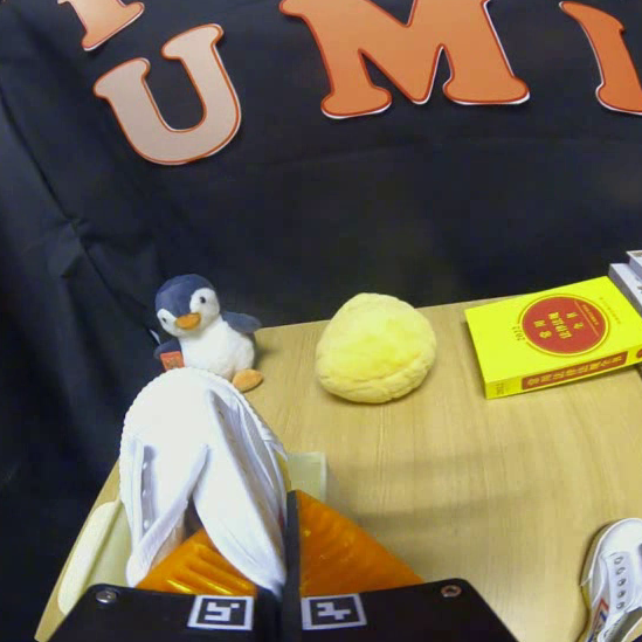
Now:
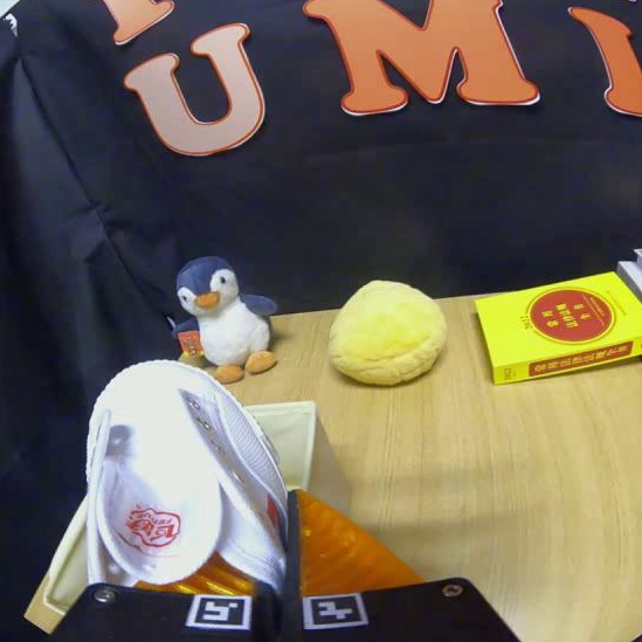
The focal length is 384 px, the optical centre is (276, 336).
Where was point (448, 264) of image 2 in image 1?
[435, 271]
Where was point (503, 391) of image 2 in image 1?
[495, 405]
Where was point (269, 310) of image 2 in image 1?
[252, 327]
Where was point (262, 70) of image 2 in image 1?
[237, 73]
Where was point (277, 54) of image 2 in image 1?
[253, 55]
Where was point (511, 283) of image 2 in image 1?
[504, 289]
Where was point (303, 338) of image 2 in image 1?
[289, 354]
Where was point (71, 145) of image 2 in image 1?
[43, 157]
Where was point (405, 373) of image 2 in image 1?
[395, 392]
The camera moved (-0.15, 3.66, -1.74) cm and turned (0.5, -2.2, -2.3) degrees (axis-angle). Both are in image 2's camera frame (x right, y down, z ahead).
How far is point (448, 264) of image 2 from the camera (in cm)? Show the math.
In image 1: (435, 271)
Lens distortion: too large to triangulate
Depth by eye ≈ 67.8 cm
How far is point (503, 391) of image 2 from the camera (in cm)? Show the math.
In image 1: (495, 405)
Lens distortion: too large to triangulate
Depth by eye ≈ 43.3 cm
